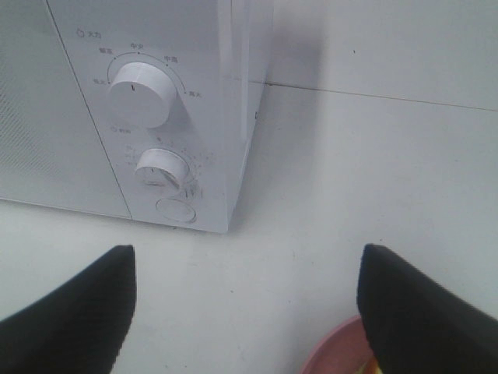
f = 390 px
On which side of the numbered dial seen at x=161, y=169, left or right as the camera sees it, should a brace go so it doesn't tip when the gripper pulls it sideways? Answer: right
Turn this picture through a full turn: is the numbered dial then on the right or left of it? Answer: left
